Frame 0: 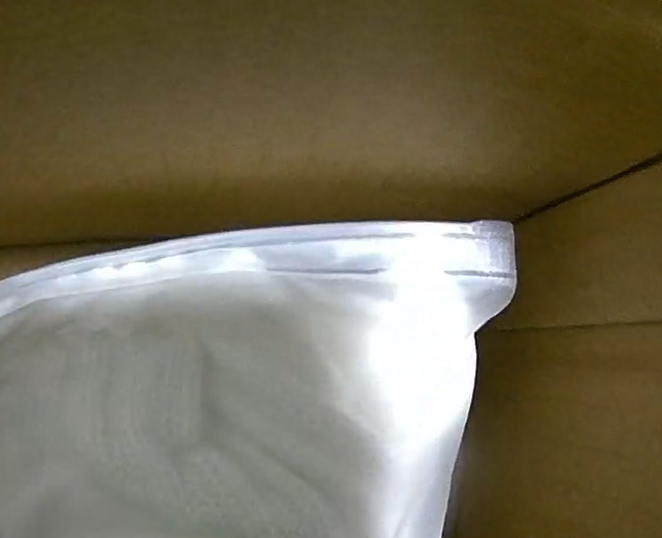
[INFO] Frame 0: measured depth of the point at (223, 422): 7 cm.
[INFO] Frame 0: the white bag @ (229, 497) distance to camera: 6 cm.
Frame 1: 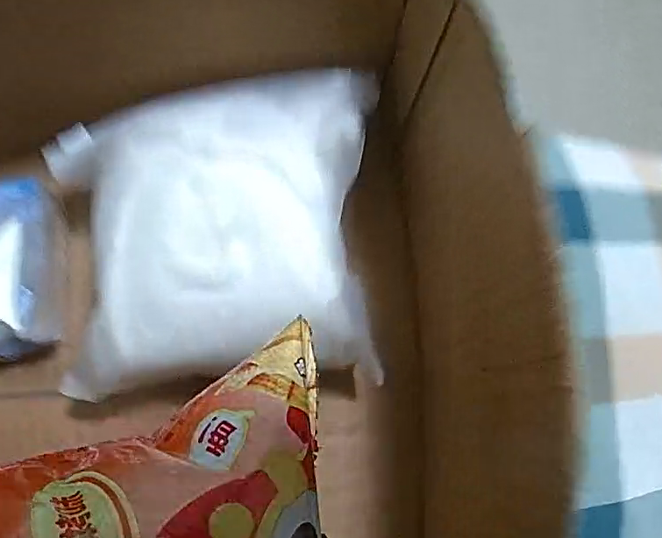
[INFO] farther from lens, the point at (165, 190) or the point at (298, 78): The point at (298, 78).
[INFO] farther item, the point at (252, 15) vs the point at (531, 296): The point at (252, 15).
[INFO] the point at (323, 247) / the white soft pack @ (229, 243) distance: 3 cm.
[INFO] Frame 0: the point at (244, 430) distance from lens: 7 cm.
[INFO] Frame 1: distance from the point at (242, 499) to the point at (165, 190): 11 cm.
